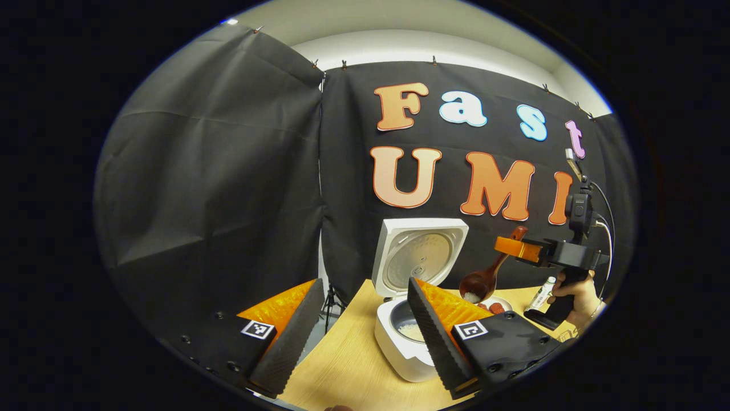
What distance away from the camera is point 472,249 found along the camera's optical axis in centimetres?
70.8

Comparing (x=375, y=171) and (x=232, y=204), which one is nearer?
(x=232, y=204)

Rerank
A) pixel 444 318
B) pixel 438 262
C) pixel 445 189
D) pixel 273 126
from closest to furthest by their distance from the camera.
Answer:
pixel 444 318, pixel 438 262, pixel 273 126, pixel 445 189

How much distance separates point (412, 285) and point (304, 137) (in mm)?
887

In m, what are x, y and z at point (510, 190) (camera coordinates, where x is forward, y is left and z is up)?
(0.611, -0.642, 0.082)

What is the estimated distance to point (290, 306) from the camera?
0.097 meters

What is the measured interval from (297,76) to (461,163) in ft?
3.132

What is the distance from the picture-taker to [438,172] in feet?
2.474

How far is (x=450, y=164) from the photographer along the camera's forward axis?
726mm

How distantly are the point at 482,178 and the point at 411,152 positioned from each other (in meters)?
0.355

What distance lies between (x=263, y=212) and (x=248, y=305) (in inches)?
17.35

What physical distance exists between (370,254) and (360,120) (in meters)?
0.842

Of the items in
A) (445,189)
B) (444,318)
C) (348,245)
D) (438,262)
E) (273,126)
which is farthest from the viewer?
(348,245)

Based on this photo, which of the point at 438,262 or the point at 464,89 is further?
the point at 464,89

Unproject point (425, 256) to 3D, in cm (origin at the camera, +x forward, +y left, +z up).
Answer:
(41.1, -14.7, -13.3)

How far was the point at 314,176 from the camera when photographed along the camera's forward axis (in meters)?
0.914

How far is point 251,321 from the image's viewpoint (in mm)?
65

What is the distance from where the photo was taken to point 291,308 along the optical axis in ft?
0.310

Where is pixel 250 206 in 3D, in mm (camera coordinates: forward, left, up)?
(554, 404, 4)

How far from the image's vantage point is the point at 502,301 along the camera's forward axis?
46.9 cm

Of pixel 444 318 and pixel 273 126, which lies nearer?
pixel 444 318

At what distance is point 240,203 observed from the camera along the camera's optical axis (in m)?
0.513

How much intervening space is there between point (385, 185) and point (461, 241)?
20.45 inches
